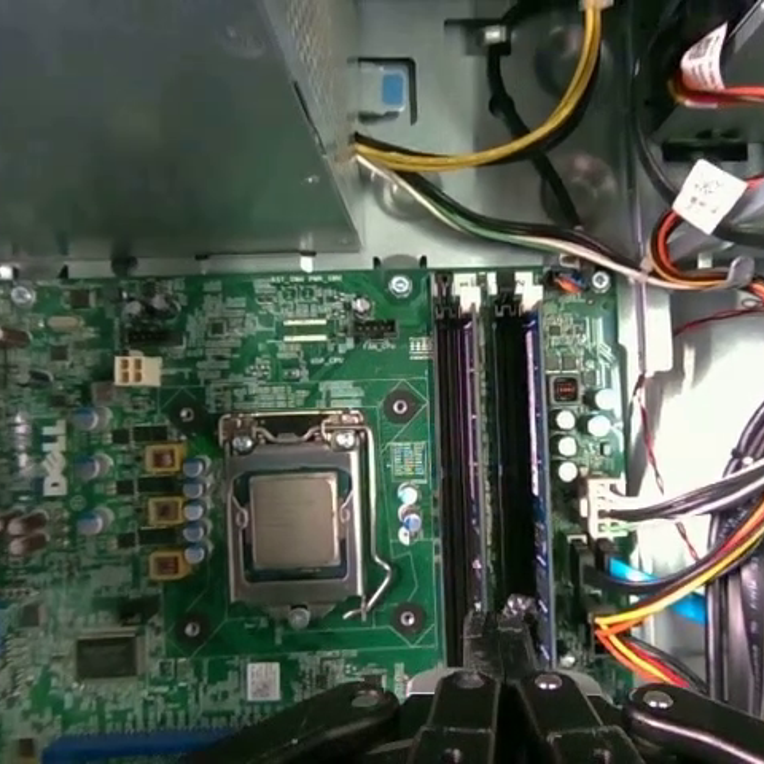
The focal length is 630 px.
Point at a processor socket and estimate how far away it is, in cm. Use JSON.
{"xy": [293, 527], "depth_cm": 21.7}
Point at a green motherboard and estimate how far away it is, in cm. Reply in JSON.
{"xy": [110, 349], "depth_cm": 22.1}
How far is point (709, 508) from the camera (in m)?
0.18
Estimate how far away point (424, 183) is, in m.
0.22
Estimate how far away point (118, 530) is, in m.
0.22
